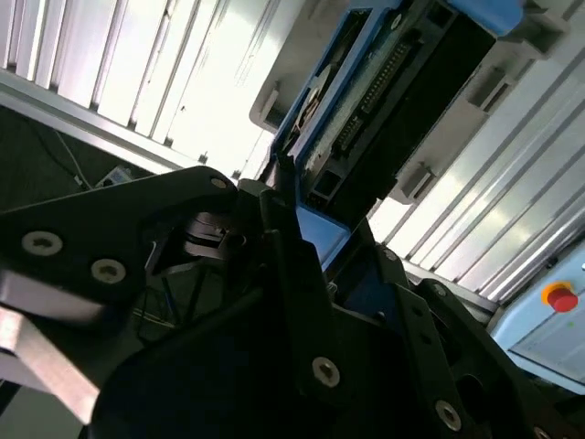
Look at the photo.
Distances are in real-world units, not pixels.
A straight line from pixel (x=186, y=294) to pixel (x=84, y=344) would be 1478 millimetres long.
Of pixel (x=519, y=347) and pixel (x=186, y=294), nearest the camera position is pixel (x=519, y=347).
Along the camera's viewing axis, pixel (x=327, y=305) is 79 millimetres out.
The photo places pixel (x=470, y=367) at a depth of 97 millimetres.
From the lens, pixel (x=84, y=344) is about 61 millimetres away.
